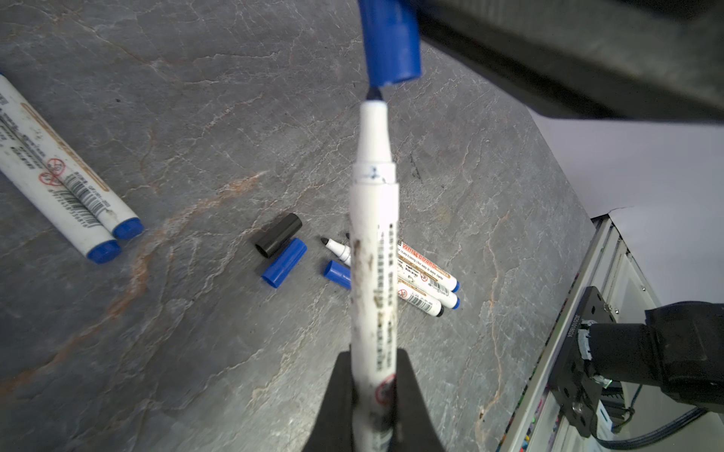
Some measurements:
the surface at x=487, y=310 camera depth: 27.4 cm
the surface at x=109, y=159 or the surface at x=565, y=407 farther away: the surface at x=565, y=407
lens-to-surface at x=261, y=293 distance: 17.4 cm
